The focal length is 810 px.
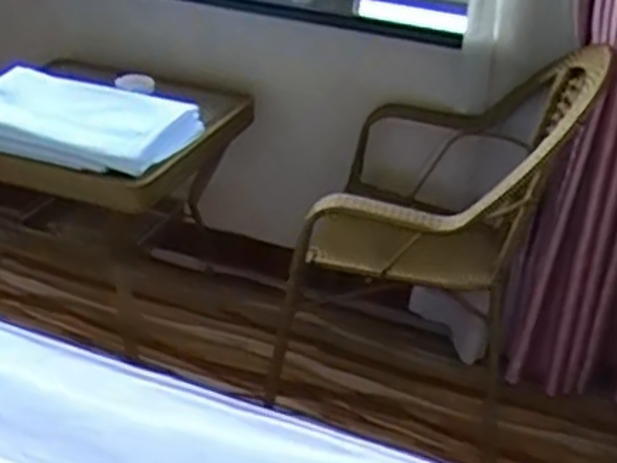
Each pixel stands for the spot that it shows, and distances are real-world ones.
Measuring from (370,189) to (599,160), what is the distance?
23.09 inches

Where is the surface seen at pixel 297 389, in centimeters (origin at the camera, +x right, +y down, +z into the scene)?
(-2.6, 38.5, 196.8)

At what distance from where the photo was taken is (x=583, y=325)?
1967mm

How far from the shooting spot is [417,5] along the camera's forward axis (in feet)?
7.228

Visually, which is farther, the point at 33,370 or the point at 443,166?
the point at 443,166

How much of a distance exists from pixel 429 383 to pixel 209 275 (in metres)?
0.724

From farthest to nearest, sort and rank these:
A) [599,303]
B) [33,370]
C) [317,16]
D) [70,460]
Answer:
[317,16]
[599,303]
[33,370]
[70,460]

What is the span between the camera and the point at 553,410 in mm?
2047

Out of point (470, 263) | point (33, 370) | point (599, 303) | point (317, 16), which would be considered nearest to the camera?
point (33, 370)

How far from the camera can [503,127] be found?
1.920 meters

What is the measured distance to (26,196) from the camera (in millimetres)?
1947

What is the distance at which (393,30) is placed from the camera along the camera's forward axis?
2109mm

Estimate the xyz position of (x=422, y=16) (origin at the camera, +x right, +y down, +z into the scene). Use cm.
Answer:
(31.1, -58.9, 220.6)

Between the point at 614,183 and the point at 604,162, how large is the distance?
0.203 feet

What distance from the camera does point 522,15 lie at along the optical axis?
1.832 m

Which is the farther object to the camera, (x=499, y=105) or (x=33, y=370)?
(x=499, y=105)

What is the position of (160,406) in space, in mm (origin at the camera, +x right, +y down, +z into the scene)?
(-205, 242, 1119)

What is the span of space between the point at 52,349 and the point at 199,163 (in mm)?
833

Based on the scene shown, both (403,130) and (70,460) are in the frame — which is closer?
(70,460)

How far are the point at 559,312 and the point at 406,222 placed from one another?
0.634 meters

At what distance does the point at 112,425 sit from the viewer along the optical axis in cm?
107.8

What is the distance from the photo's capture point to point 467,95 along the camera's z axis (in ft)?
6.582

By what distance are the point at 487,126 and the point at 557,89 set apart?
0.244m
